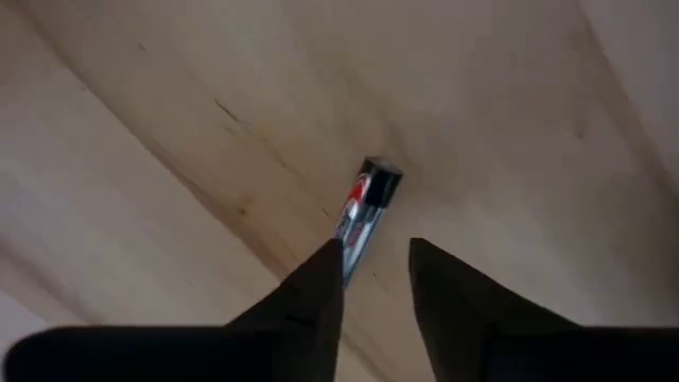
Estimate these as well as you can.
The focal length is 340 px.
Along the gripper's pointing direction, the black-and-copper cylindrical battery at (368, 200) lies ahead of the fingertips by 0.4 inches.
